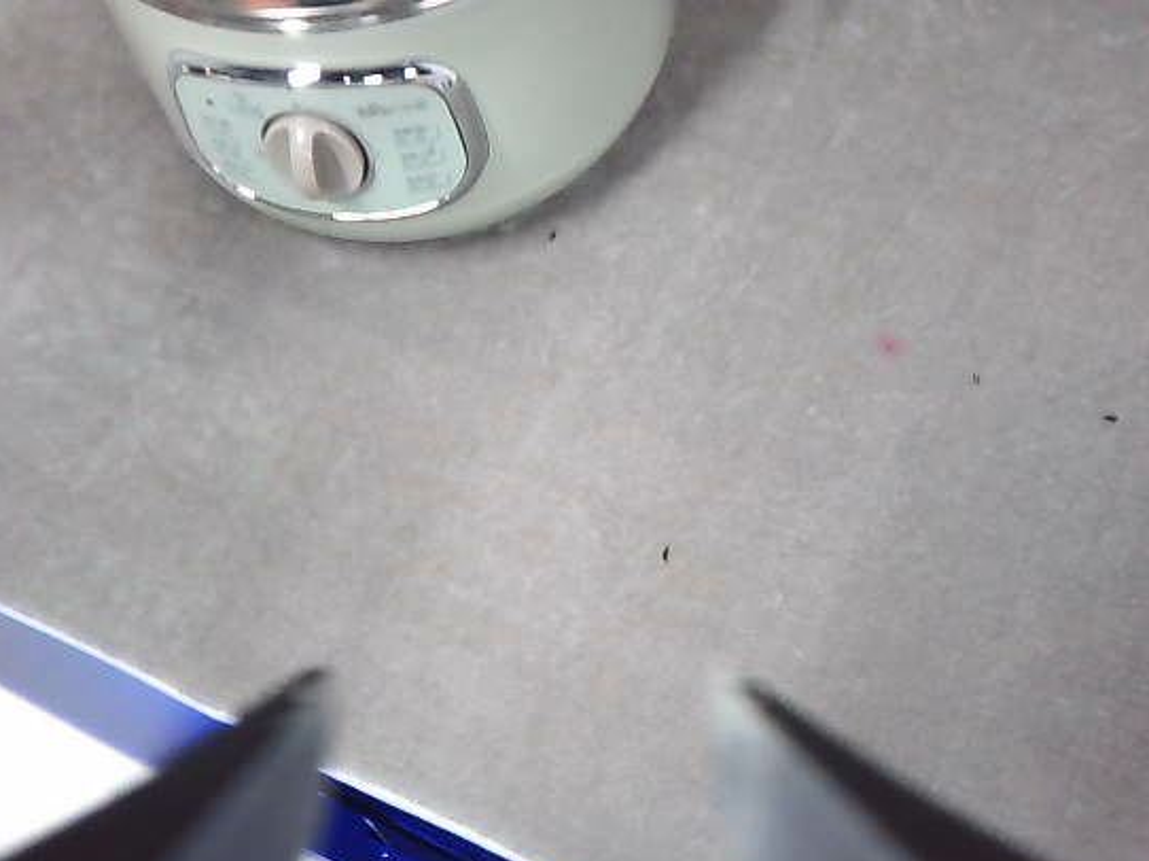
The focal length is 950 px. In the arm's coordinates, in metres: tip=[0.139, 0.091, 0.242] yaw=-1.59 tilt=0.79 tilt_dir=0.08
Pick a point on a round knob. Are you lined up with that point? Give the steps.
Round knob: pixel (316, 153)
Where the gripper would land if lowered vertically: (592, 840)
Offset right in the picture ≈ -0.096 m
Offset up in the picture ≈ 0.234 m
Picture right, in the arm's axes = (cos(yaw), sin(yaw)) = (cos(-1.59), sin(-1.59)) = (-0.019, -1.000)
Picture up, in the arm's axes = (-sin(yaw), cos(yaw)) = (1.000, -0.019)
Move = offset right × picture right + offset up × picture up = -0.096 × (-0.019, -1.000) + 0.234 × (1.000, -0.019) = (0.236, 0.092) m
New position = tip + move = (0.139, 0.091) + (0.236, 0.092) = (0.375, 0.183) m
Distance to move = √(0.236² + 0.092²) = 0.253 m
Lined up (within 0.02 m)? 0.253 ≥ 0.02, so no
